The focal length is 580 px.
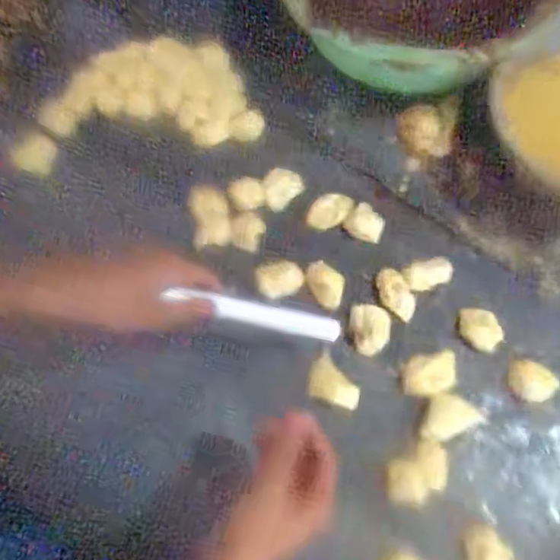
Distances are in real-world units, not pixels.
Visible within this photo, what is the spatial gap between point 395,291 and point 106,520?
14.62 inches

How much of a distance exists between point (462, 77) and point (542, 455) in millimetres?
413

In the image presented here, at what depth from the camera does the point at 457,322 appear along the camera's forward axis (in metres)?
0.636

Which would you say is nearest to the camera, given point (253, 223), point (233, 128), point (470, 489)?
point (470, 489)

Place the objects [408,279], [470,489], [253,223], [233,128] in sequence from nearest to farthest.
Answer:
[470,489], [408,279], [253,223], [233,128]

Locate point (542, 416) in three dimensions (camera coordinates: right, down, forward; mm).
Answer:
(270, 141, 599)

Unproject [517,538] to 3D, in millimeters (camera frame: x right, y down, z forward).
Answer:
(227, 246, 554)

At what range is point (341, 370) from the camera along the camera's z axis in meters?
0.638

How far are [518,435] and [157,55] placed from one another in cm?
66.0

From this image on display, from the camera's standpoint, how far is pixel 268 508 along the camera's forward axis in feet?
1.532

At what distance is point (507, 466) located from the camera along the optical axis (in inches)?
22.70

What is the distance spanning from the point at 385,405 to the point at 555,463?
0.178 meters

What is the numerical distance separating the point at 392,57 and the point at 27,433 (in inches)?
20.17

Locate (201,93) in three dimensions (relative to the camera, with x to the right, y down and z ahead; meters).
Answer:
(-0.106, -0.252, 0.786)

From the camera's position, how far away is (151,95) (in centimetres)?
80.1

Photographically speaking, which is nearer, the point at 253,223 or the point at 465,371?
the point at 465,371

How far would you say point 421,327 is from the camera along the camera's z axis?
64.1 cm

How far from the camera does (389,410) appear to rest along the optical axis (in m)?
0.608

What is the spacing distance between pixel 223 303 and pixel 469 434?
0.904 feet

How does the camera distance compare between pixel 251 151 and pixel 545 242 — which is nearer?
pixel 545 242

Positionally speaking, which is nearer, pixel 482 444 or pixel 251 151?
pixel 482 444

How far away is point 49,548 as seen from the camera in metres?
0.431

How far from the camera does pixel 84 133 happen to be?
80.5 centimetres
